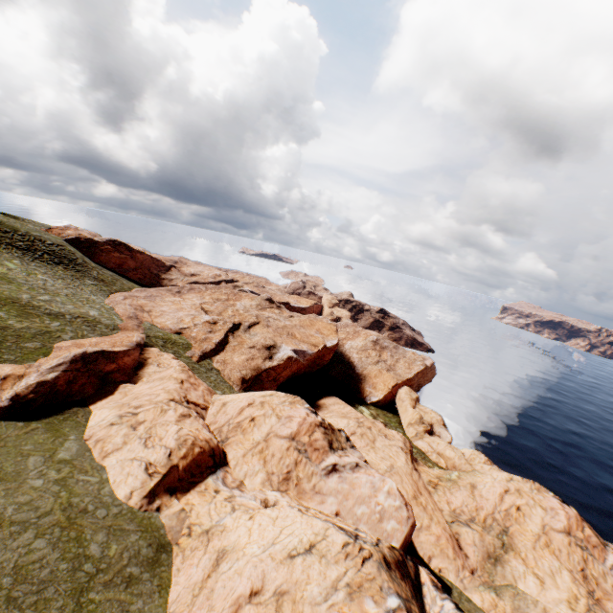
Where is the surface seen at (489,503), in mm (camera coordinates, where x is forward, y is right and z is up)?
(28625, 17130, -18383)

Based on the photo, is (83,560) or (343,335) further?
(343,335)

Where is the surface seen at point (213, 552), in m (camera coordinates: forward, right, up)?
(14.09, -4.29, -11.30)

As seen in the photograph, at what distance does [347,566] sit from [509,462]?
52.0m

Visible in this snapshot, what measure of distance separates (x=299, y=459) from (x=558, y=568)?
2251 centimetres

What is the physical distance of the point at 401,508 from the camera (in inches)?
841

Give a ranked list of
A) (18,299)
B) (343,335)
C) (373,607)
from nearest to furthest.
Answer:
(373,607), (18,299), (343,335)

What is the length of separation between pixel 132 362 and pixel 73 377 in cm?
601

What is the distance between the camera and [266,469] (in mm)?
21969

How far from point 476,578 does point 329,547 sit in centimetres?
1812

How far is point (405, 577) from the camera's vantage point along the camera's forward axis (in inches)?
534

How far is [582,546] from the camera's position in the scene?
84.7 ft

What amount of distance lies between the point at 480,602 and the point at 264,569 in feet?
61.5

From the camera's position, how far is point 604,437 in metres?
68.1

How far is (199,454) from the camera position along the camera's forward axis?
19562mm

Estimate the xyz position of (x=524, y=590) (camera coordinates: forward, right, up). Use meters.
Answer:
(22.70, 16.14, -21.04)

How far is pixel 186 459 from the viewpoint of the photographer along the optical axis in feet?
61.7

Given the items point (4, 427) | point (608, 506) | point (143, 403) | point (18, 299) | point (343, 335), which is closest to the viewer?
point (4, 427)

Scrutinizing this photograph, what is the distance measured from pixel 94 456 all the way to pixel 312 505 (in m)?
14.2

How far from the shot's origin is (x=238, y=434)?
79.8 feet

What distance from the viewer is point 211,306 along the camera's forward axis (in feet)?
200

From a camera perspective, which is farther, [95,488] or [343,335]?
[343,335]
